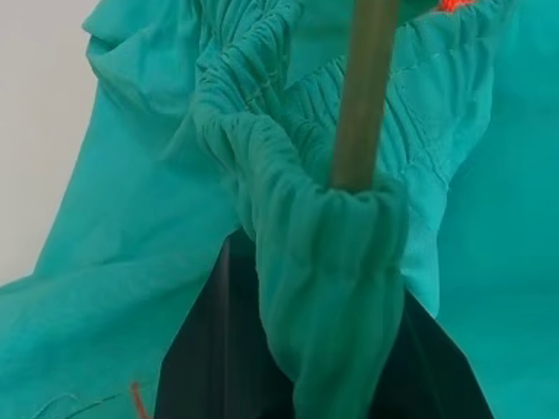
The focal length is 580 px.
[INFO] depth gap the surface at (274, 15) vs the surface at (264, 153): 2.3 cm.
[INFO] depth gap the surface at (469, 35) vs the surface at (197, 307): 2.8 cm.
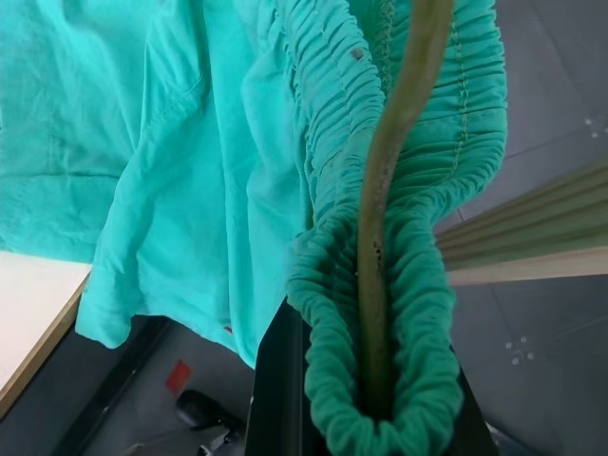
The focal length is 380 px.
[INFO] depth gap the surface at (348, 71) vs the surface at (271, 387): 3.7 cm.
